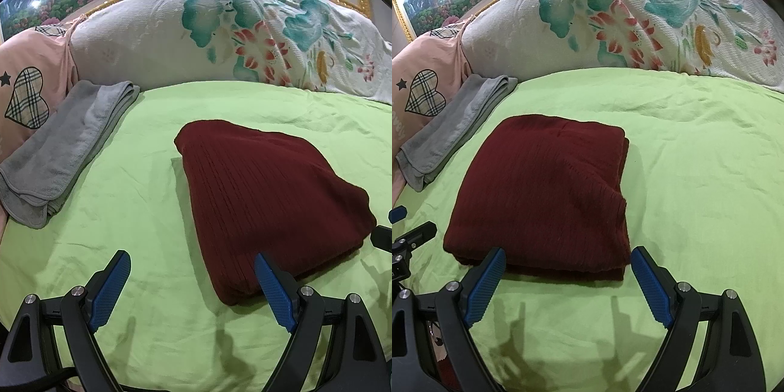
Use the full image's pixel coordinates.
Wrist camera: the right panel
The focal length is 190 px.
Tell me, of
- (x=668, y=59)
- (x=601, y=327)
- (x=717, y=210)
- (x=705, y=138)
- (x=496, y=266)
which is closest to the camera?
(x=496, y=266)

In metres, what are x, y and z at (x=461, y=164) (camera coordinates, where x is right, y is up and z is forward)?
(-0.313, 0.082, 0.384)

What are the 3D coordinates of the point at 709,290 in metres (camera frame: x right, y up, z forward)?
(0.122, -0.091, 0.138)

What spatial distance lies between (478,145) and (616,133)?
35.8 centimetres

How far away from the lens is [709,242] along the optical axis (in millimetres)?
170

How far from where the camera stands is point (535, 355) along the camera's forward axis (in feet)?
0.449

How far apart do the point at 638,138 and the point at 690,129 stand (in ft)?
0.354

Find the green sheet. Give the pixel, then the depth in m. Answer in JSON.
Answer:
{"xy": [706, 181], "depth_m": 0.220}

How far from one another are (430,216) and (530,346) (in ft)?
1.100

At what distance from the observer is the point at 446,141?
407mm

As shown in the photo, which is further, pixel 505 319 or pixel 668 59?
pixel 668 59

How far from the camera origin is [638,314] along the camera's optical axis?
15.1cm

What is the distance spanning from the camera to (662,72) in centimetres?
39.3

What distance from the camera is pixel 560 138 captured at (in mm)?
260

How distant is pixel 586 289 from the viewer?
0.582ft

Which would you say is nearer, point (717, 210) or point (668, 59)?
point (717, 210)

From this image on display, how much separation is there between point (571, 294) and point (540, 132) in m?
0.233

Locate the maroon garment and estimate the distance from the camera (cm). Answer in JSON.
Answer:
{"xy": [546, 193], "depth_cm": 19.3}

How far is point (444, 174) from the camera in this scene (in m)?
0.386
